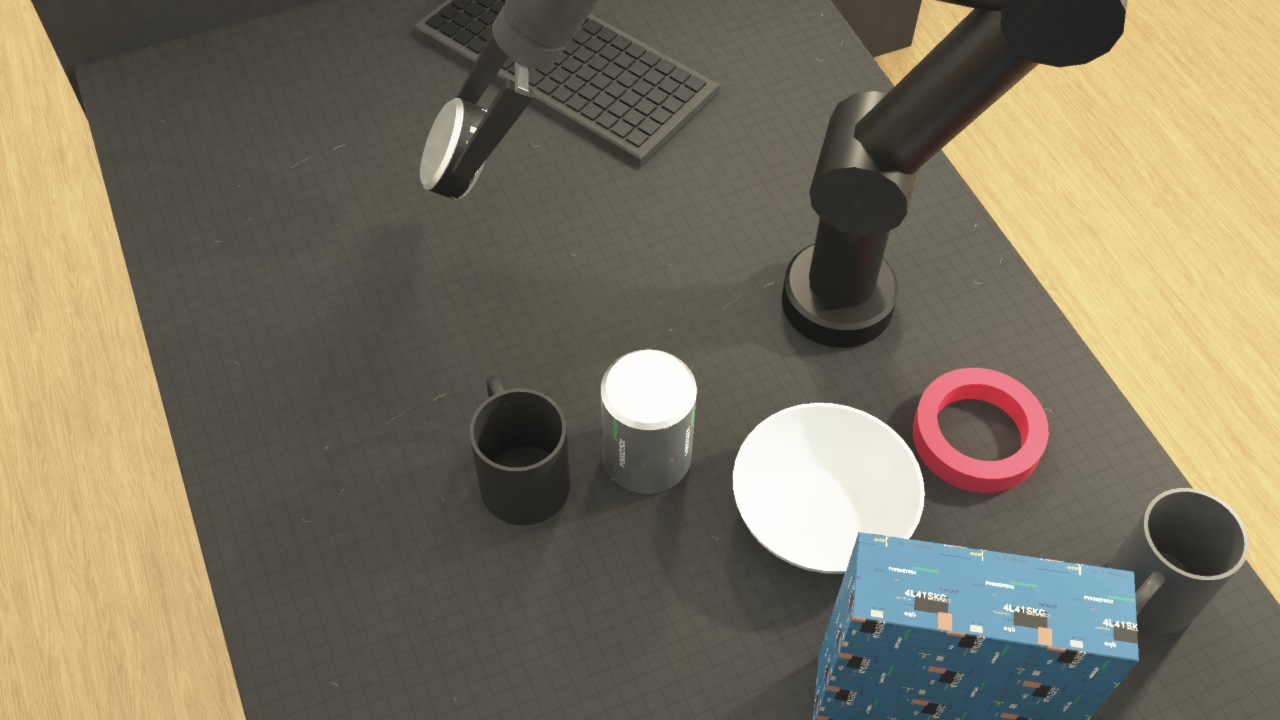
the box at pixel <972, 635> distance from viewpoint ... 80.3 cm.
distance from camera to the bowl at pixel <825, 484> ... 109.5 cm.
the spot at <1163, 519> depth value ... 102.4 cm.
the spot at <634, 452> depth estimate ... 103.4 cm.
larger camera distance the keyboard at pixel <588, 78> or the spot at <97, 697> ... The spot at <97, 697>.
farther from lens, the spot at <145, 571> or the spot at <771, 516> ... The spot at <145, 571>.
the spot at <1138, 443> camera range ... 112.4 cm.
